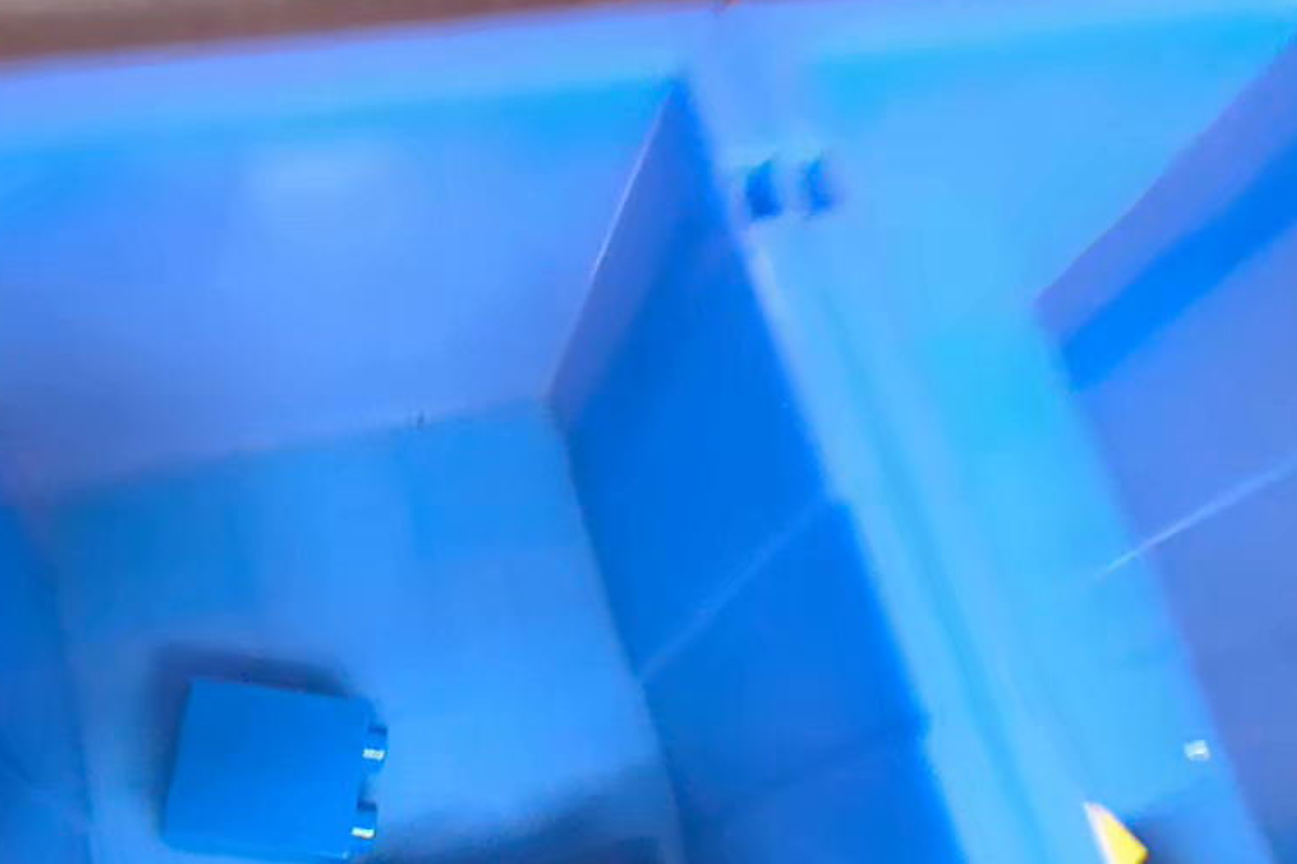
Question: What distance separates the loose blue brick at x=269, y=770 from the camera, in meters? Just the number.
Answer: 0.241

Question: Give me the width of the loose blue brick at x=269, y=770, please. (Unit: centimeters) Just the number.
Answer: 4.2

